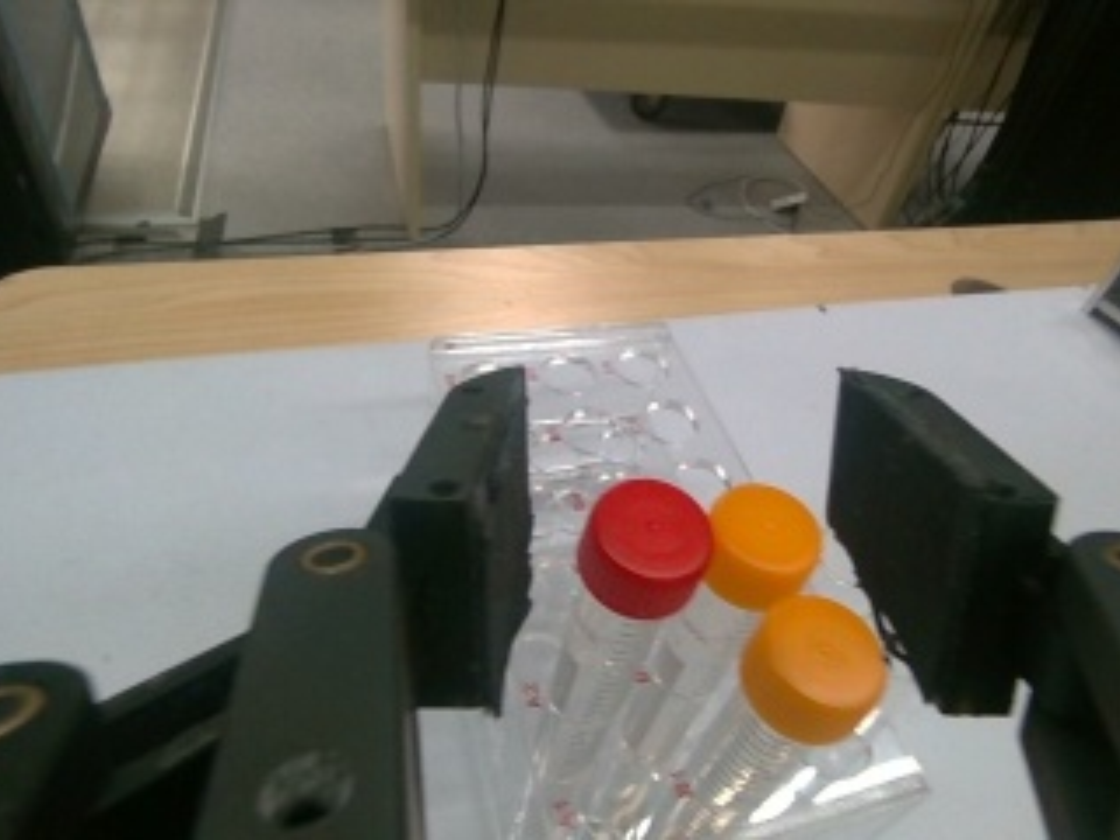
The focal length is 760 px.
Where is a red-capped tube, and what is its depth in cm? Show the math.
Pixel: (645, 544)
Opposite edges: (624, 612), (667, 483)
Size in the image = √((667 − 624)² + (612 − 483)²) = 136 px
True size ≈ 2.2 cm
Distance = focal length × true size / size in the image = 760 × 2.2 / 136 = 12.3 cm
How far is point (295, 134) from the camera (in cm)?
184.9
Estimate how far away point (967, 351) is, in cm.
40.0
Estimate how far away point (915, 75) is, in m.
1.62
